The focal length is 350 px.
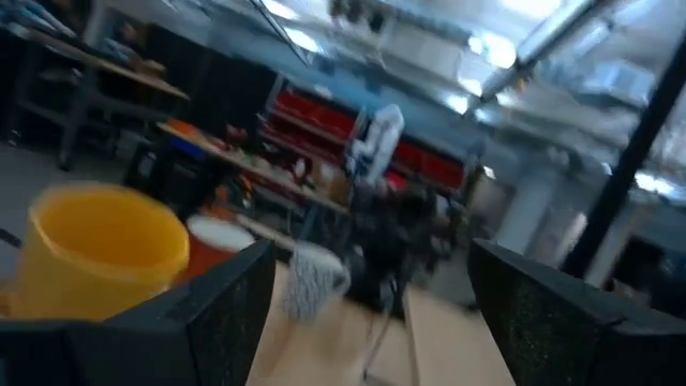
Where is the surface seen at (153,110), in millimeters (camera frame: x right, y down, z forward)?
(-2066, -922, 3716)

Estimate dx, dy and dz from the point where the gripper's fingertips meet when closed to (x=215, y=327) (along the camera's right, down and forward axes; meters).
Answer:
(-0.035, 0.006, -0.042)

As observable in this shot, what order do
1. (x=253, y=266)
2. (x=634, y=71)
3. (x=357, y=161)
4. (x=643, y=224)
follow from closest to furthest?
(x=253, y=266) < (x=357, y=161) < (x=634, y=71) < (x=643, y=224)

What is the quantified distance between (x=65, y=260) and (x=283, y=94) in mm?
3937

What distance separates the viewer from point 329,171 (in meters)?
3.241

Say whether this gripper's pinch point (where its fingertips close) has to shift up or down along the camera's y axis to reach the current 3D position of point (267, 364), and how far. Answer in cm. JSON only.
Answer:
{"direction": "down", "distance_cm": 19.3}

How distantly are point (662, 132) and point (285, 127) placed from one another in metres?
3.568

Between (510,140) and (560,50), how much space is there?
1141mm

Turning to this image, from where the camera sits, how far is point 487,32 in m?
3.743

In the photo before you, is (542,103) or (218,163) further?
(542,103)

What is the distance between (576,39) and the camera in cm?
328.4

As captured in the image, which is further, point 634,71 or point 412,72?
point 412,72

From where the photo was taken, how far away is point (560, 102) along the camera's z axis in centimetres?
400.0

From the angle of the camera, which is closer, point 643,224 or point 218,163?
point 218,163

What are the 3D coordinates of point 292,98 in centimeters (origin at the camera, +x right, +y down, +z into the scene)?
(-60.3, -111.0, 391.4)

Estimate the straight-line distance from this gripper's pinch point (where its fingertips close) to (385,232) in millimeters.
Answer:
501

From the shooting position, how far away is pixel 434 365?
0.304 m

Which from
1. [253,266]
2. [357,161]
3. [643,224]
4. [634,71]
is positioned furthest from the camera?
[643,224]

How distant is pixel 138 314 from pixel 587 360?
0.081m

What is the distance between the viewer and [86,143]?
11.848ft

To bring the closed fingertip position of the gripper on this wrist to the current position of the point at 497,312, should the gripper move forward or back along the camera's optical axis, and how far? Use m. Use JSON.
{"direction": "back", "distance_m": 0.019}

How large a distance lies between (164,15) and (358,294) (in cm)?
452.3

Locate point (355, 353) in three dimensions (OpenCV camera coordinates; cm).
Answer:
(1.6, 24.9, 54.9)

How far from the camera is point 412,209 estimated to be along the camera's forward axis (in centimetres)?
61.8

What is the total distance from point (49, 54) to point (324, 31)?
276.9cm

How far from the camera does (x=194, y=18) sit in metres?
4.092

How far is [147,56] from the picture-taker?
3860 mm
